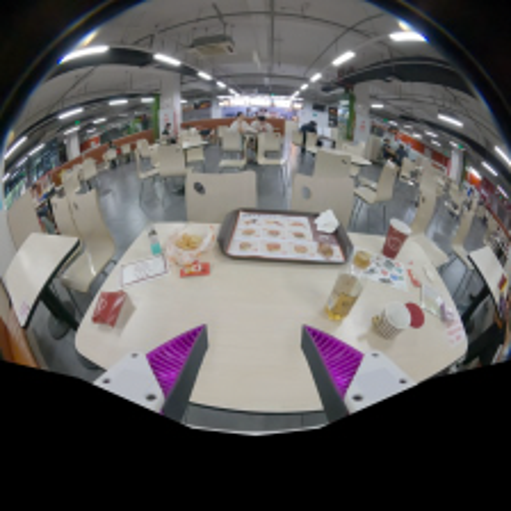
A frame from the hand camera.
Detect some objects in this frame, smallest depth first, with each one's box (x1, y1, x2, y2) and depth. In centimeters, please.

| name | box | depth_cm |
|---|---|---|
| small bottle | [324, 274, 363, 322] | 34.9 |
| red cup lid | [406, 303, 424, 328] | 40.5 |
| red paper cup | [383, 219, 411, 258] | 53.3 |
| red sauce packet | [180, 262, 210, 276] | 53.8 |
| small bottle | [148, 228, 162, 256] | 54.7 |
| basket of fries | [167, 226, 214, 265] | 56.8 |
| brown serving tray | [217, 208, 354, 265] | 63.6 |
| crumpled white napkin | [315, 210, 340, 233] | 70.2 |
| beige chair | [290, 173, 354, 228] | 89.5 |
| beige chair | [185, 171, 258, 224] | 90.2 |
| beige chair | [313, 148, 351, 178] | 159.8 |
| beige chair | [354, 162, 397, 230] | 168.0 |
| beige chair | [157, 144, 192, 194] | 208.1 |
| beige chair | [258, 132, 287, 194] | 268.4 |
| beige chair | [219, 137, 249, 171] | 270.1 |
| beige chair | [306, 132, 317, 153] | 380.1 |

